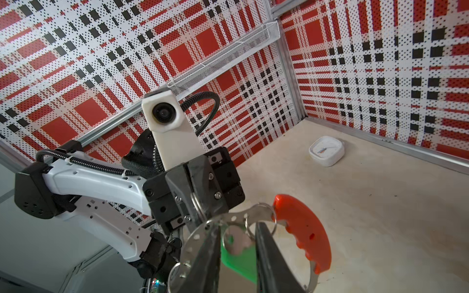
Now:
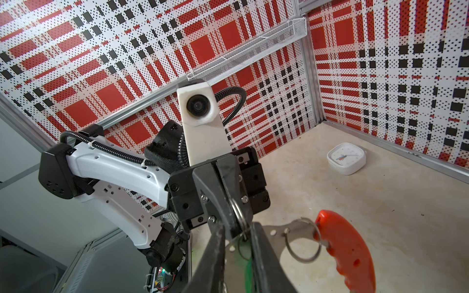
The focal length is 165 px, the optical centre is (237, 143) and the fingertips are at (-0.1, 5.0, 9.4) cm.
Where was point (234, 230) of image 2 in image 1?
[197, 220]
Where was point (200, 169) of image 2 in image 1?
[172, 172]
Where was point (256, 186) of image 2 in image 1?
[230, 182]
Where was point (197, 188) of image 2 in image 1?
[171, 190]
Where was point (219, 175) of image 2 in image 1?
[189, 175]
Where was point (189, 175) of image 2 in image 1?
[163, 179]
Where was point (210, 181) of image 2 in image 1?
[180, 181]
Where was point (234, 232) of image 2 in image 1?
[197, 222]
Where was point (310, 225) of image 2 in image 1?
[268, 208]
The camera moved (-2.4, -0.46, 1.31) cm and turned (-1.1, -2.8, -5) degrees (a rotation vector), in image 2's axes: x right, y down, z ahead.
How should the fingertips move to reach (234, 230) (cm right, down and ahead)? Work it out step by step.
Same point in image 1: (197, 220)
Lens distortion: small
With the camera's turn undone = (197, 220) rotated by (1.1, 2.8, 5) degrees = (199, 212)
Disparity in x = 199 - 234 = -35 px
Pixels from centre = 199 - 237 = -38 px
Depth = (focal length × move right - pixels from centre × move ahead) / disparity = (165 × (-2.4) - (-38) × 1.31) / (-35) = (-396 - (-49.78)) / (-35) = -346.22 / (-35) = 9.9 cm
Right of the camera ≈ -0.2 cm
Down from the camera ≈ 4.9 cm
Offset = (right, down, depth) - fingertips = (-0.2, 4.9, 9.9) - (-0.1, 5.0, 9.4) = (-0.1, -0.1, 0.5) cm
Would closing now pinch that exact spot? yes
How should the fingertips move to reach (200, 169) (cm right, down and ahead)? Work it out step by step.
Same point in image 1: (172, 172)
Lens distortion: small
With the camera's turn undone = (172, 172) rotated by (1.1, 2.8, 5) degrees = (179, 163)
Disparity in x = 179 - 200 = -21 px
Pixels from centre = 179 - 237 = -58 px
Depth = (focal length × move right - pixels from centre × move ahead) / disparity = (165 × (-2.4) - (-58) × 1.31) / (-21) = (-396 - (-75.98)) / (-21) = -320.02 / (-21) = 15.2 cm
Right of the camera = (x - centre x) × depth / focal length = (200 - 237) × 15.2 / 165 = -3.4 cm
Down from the camera = (y - centre y) × depth / focal length = (169 - 143) × 15.2 / 165 = 2.4 cm
Offset = (right, down, depth) - fingertips = (-3.4, 2.4, 15.2) - (-0.1, 5.0, 9.4) = (-3.3, -2.6, 5.8) cm
Would closing now pinch that exact spot? no
